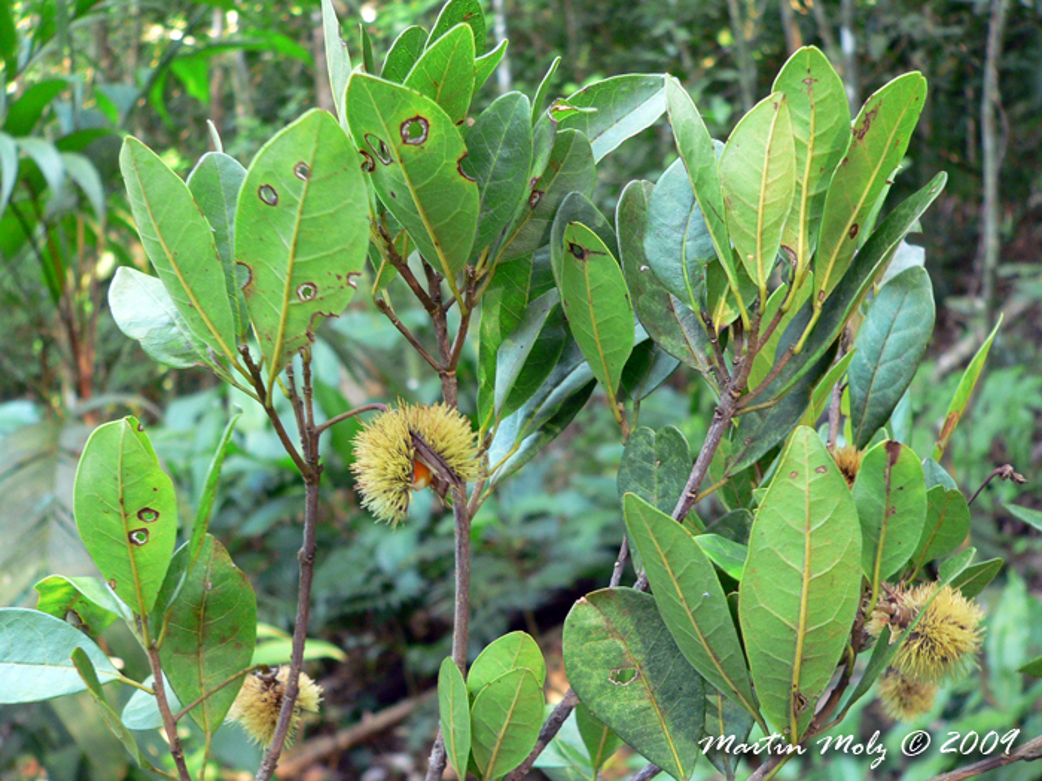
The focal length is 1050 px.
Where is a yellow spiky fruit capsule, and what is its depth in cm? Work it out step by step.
Pixel: (407, 461)
Edges: (358, 487), (469, 424)
Span in the image = √((469 − 358)² + (487 − 424)²) = 128 px
Physical span ≈ 3.8 cm
Depth = focal length × physical span / span in the image = 1050 × 3.8 / 128 = 31.2 cm
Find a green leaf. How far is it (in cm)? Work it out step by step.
Pixel: (801, 582)
Edges: (786, 737), (813, 430)
Span in the image = √((813 − 786)² + (737 − 430)²) = 308 px
Physical span ≈ 7.7 cm
Depth = focal length × physical span / span in the image = 1050 × 7.7 / 308 = 26.2 cm
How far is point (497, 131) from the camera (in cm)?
28.5
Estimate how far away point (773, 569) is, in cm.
26.5
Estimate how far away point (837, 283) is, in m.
0.300
